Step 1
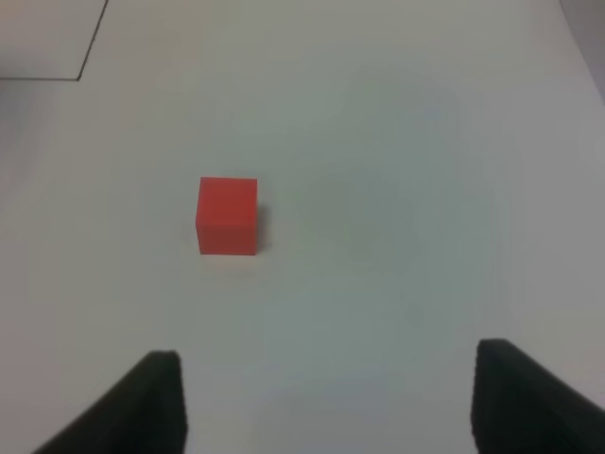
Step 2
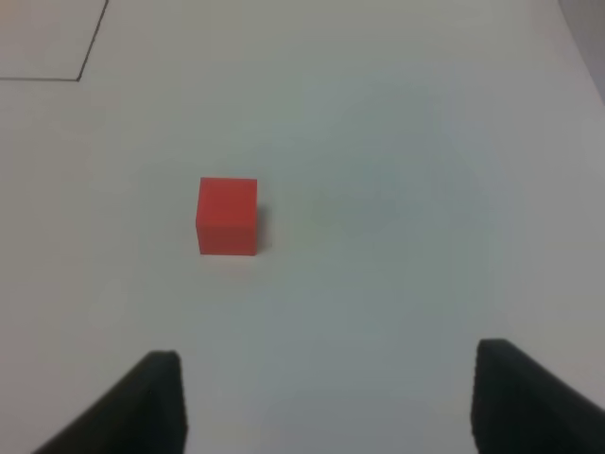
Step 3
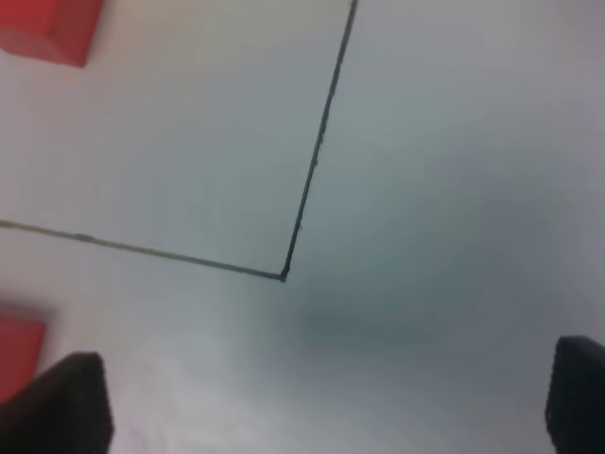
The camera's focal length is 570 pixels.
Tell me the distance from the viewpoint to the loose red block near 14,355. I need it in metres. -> 0.252 m.
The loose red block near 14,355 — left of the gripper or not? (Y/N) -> Y.
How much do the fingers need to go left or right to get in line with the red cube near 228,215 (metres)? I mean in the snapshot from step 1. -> 0.046 m left.
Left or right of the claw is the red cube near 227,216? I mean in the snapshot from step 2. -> Left.
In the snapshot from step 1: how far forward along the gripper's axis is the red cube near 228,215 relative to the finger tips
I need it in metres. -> 0.262 m.
